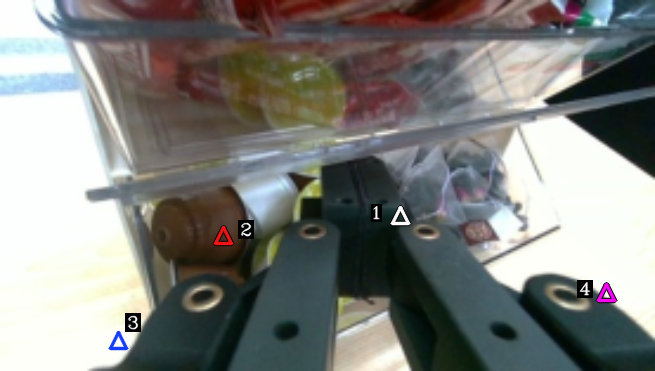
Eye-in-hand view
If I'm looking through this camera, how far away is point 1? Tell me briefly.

The scene depth at point 1 is 8.6 centimetres.

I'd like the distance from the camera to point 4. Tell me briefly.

The depth of point 4 is 30.6 centimetres.

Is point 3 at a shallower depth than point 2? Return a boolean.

false

